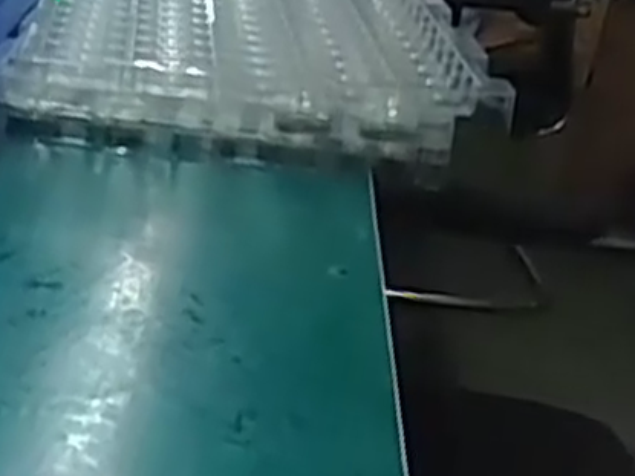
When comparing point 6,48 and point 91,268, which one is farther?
point 6,48

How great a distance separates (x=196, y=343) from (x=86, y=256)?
0.112 m

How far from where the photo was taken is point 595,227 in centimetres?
109.5

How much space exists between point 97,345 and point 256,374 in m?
0.083

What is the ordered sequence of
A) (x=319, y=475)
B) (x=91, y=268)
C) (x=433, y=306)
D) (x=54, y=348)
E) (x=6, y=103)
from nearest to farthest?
(x=319, y=475), (x=54, y=348), (x=91, y=268), (x=6, y=103), (x=433, y=306)

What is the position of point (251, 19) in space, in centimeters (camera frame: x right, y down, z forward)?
(-5.7, -19.0, 92.8)

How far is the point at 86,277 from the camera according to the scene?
1.992 ft

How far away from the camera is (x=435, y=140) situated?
783mm

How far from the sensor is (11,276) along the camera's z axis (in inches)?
23.84

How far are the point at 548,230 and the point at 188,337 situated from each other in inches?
24.69

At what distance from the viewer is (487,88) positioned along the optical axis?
0.782 metres

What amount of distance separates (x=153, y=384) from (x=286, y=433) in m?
0.071

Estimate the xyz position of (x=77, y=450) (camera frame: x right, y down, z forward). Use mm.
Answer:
(-107, 94, 478)

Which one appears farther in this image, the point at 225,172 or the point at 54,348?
the point at 225,172

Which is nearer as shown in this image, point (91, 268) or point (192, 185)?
point (91, 268)

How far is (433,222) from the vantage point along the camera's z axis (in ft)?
3.547

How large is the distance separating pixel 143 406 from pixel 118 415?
1.5 cm

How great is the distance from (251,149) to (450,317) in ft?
4.904

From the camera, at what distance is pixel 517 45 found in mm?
2206

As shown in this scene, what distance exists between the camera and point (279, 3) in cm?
96.4

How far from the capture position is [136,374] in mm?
535

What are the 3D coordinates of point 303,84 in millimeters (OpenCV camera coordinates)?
(-11, -113, 797)

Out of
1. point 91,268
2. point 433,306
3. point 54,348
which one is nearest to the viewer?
point 54,348
